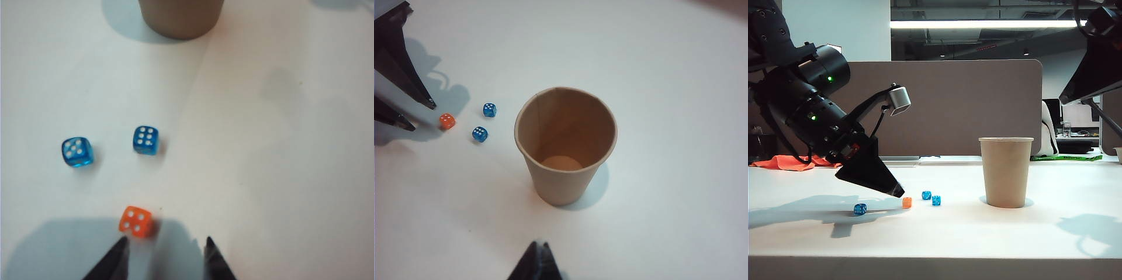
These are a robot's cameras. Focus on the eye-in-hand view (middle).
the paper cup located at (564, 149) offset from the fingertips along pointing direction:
16.6 cm
